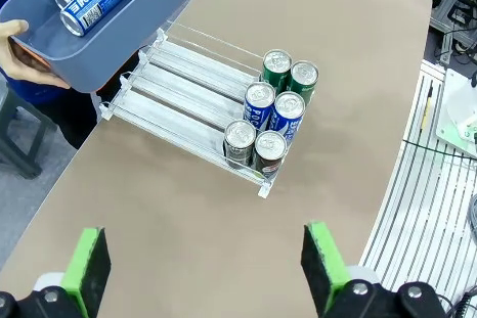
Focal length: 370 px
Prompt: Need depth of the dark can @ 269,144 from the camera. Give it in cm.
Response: Estimated at 59.3 centimeters.

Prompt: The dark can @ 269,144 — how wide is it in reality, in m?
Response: Somewhere near 0.047 meters.

